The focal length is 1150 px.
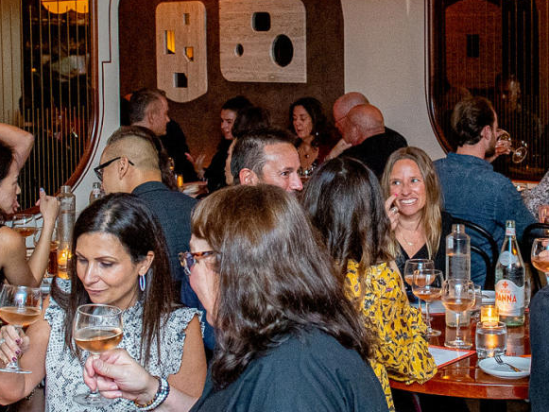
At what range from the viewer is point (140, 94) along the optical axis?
23.3 feet

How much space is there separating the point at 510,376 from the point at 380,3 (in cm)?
582

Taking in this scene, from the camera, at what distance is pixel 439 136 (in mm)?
8648

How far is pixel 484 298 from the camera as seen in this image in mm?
4535

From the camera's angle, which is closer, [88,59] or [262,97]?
[88,59]

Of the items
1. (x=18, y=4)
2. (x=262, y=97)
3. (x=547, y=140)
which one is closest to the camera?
(x=18, y=4)

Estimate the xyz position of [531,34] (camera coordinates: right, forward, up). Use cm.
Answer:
(182, 825, 121)

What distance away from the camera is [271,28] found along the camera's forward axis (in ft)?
33.9

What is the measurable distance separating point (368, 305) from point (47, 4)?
156 inches

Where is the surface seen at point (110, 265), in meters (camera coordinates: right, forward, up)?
(-0.47, 3.25, -0.17)

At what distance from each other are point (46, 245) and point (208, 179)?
3565 millimetres

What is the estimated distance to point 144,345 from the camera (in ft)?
10.6

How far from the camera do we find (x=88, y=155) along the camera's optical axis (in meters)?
6.93

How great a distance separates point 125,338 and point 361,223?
0.81 meters

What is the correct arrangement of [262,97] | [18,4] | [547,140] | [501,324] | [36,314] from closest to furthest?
[36,314] → [501,324] → [18,4] → [547,140] → [262,97]

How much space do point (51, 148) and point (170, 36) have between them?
4.24 metres

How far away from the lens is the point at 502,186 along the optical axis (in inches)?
220

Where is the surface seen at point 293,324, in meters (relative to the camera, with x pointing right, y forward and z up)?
(0.03, 2.09, -0.22)

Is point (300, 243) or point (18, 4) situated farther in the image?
point (18, 4)

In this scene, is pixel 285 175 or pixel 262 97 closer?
pixel 285 175

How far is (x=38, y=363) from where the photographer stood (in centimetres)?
326

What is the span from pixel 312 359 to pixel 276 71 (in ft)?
27.4

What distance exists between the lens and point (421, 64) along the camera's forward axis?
8.75m
